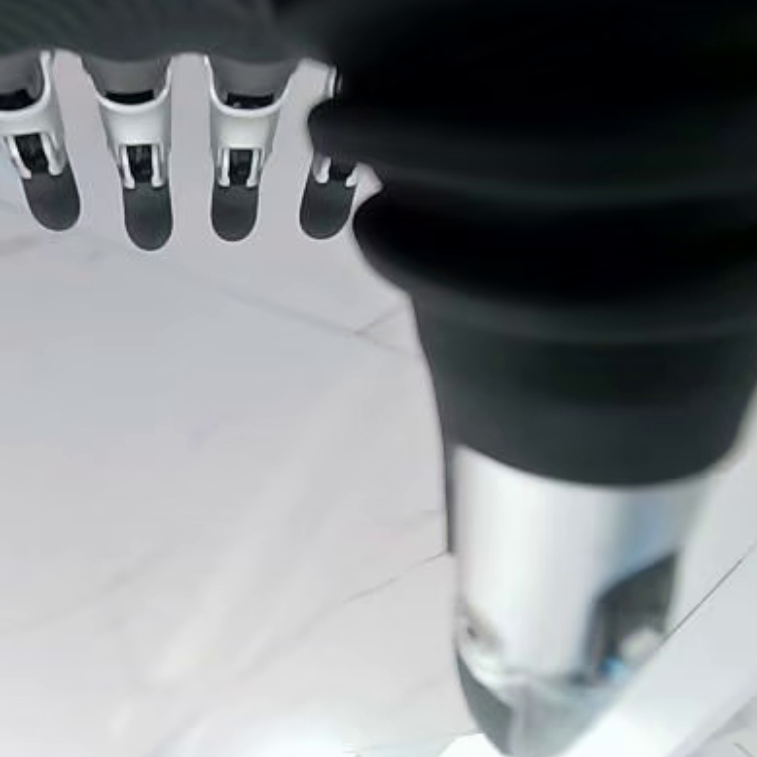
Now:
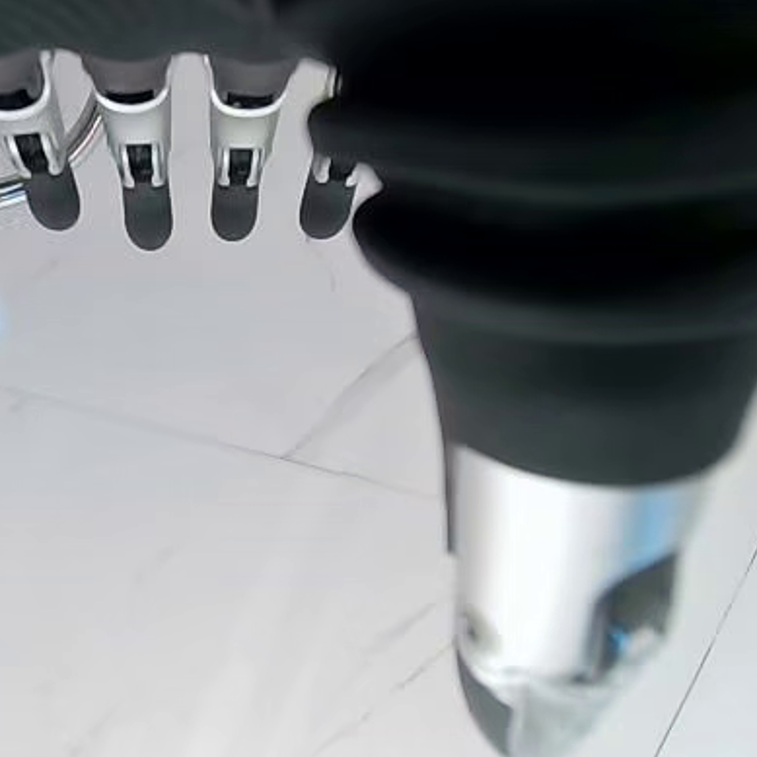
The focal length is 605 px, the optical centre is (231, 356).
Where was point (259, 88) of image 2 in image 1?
on the gripper
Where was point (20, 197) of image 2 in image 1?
hidden
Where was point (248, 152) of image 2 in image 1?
on the gripper
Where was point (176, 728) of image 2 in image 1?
[214, 566]
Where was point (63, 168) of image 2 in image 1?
on the gripper
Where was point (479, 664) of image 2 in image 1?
on the gripper
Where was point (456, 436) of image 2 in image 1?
on the gripper
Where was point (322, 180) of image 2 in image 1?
on the gripper
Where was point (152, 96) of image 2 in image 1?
on the gripper
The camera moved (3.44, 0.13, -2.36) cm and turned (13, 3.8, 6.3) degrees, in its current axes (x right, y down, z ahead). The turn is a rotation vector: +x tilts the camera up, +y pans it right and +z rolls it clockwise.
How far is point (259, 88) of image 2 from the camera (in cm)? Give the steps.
Match in image 1: it moves with the camera, so can't triangulate
Depth by eye ~ 13.9 cm
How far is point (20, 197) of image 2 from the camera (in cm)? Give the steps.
Match in image 1: hidden, so can't triangulate
Depth by eye ~ 40.3 cm
